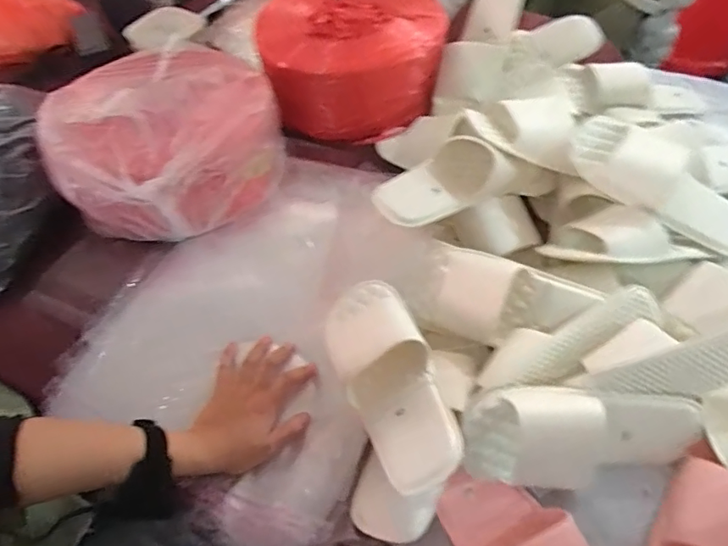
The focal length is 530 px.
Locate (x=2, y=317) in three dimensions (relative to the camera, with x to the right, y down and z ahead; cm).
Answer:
(-43.0, 5.3, 62.7)

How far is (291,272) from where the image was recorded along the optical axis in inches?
26.25

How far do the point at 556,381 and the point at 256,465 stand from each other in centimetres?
30.9

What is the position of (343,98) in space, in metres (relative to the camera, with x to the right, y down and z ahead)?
(-0.029, -0.246, 0.744)

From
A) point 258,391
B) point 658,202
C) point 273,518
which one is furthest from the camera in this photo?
point 658,202

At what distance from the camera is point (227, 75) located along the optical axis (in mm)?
665

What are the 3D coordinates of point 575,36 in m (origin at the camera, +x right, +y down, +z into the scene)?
(0.315, -0.353, 0.787)

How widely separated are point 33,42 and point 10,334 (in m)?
0.57

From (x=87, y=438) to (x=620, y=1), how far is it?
1152mm

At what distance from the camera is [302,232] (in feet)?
2.25

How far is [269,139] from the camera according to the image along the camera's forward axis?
0.65m

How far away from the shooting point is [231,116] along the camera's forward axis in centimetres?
62.8

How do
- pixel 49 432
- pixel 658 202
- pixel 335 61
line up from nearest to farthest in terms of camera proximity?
pixel 49 432 < pixel 658 202 < pixel 335 61

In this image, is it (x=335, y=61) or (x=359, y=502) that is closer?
(x=359, y=502)

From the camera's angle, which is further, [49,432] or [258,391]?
[258,391]

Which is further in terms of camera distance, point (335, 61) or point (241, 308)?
point (335, 61)

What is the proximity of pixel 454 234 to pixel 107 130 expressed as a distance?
420 millimetres

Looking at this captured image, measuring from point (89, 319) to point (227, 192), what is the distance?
22.3 cm

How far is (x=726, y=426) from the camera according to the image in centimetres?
50.4

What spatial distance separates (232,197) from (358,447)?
0.34m

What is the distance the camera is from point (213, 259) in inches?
26.43

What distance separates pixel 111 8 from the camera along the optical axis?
925 millimetres

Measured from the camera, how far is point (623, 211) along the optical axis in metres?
0.61
